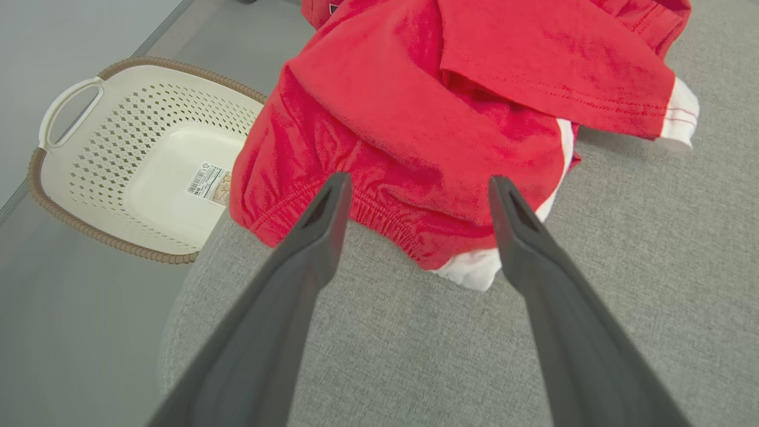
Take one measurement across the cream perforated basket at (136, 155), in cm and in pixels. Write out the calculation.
Physical size ≈ 24.8 cm
Edges: (105, 243), (171, 61)
Size in the image = √((171 - 105)² + (243 - 61)²) = 194 px
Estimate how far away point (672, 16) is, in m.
0.192
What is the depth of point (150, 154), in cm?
54.8
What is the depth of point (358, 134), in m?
0.147
